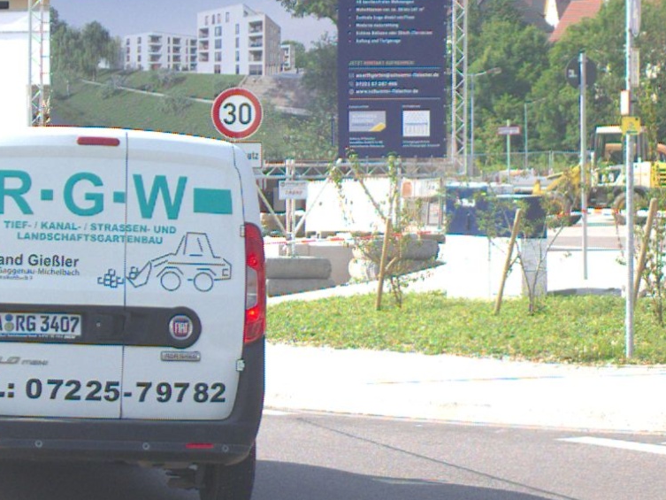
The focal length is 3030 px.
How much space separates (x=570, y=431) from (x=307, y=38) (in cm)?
2449

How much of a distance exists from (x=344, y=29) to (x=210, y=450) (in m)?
31.8

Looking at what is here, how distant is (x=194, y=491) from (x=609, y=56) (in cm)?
2367

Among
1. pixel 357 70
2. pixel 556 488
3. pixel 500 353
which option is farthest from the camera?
pixel 357 70

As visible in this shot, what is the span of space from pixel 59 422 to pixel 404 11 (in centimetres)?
3204

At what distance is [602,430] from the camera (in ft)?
69.2

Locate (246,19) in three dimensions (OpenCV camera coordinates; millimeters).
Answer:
(-1280, -3393, 44969)

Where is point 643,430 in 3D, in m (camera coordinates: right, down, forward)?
(2.12, 1.23, 20.96)

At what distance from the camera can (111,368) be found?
13797mm

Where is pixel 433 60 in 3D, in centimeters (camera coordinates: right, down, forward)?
(151, -281, 4553)

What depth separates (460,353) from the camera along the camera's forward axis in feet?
86.4

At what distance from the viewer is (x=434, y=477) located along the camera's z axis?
1770 centimetres

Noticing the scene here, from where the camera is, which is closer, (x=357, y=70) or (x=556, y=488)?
(x=556, y=488)

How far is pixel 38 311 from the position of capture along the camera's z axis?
539 inches

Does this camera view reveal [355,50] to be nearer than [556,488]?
No

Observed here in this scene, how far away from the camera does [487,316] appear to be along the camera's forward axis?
3101 cm

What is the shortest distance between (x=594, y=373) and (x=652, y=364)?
785 mm

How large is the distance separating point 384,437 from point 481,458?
1.86m

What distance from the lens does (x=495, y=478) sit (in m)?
17.8

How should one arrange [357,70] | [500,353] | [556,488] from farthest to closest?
1. [357,70]
2. [500,353]
3. [556,488]

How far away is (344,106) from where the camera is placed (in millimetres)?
45278

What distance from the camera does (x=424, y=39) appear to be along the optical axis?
4547cm
